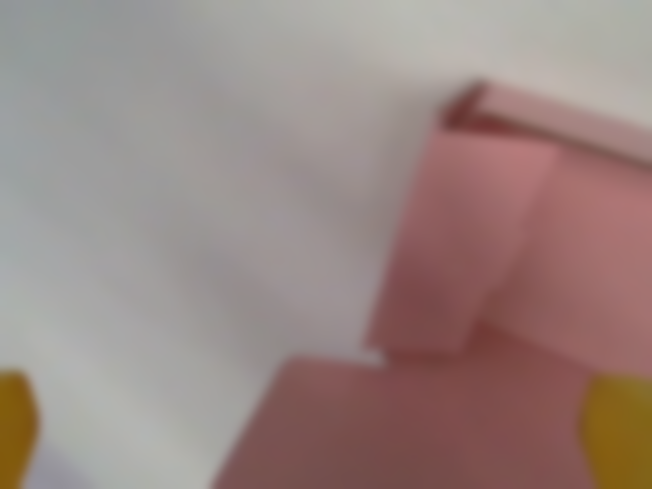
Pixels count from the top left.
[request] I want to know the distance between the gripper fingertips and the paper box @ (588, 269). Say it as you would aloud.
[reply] one hundred fifty-one millimetres
